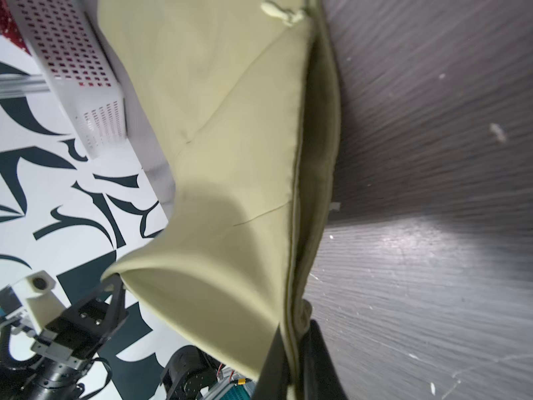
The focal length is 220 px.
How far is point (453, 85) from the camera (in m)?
0.072
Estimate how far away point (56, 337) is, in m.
0.297
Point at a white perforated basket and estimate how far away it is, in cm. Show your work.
Position in the image: (55, 29)
Edges: (46, 81), (103, 52)
Size in the image = sqrt((103 - 46)**2 + (81 - 52)**2) = 64 px
Actual size ~ 11.6 cm
Distance = focal length * actual size / size in the image = 220 * 11.6 / 64 = 39.9 cm
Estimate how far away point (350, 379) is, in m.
0.198
